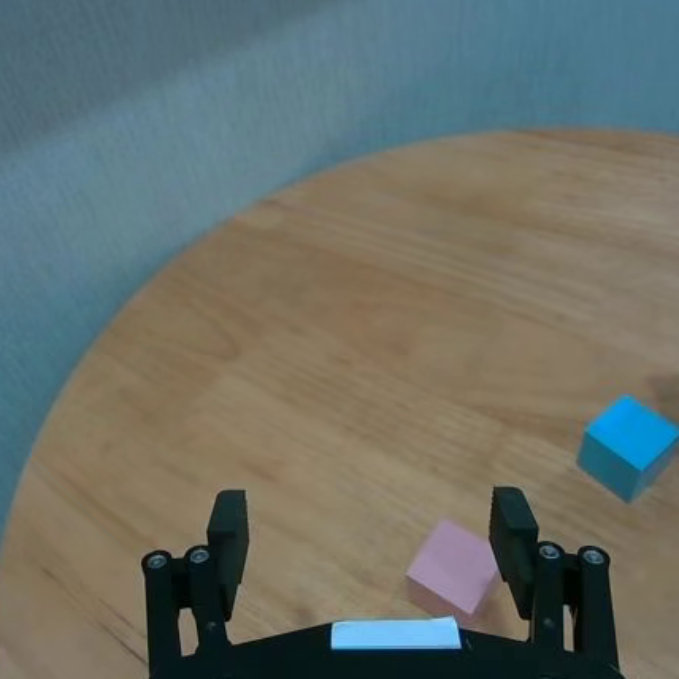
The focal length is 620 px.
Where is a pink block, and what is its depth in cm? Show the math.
Position in the image: (451, 570)
Endpoints: (418, 555), (486, 591)
Span in the image = √((486 − 418)² + (591 − 555)²) = 77 px
True span ≈ 3.0 cm
Distance = focal length × true span / span in the image = 620 × 3.0 / 77 = 24.2 cm
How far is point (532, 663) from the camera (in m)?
0.100
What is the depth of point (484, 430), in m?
0.329
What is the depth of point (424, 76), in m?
0.562
